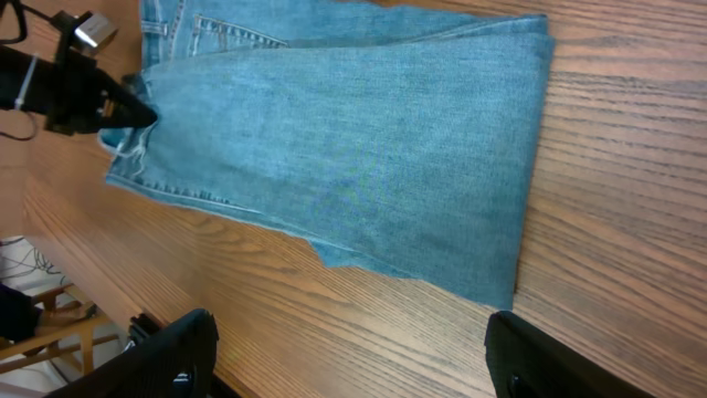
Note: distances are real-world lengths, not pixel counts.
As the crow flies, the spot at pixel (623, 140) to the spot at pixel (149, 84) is 50.2 cm.
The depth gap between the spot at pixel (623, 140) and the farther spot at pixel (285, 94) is 12.1 cm.
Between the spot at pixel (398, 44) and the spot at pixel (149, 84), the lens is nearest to the spot at pixel (398, 44).
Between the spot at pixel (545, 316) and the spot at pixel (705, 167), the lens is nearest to the spot at pixel (705, 167).
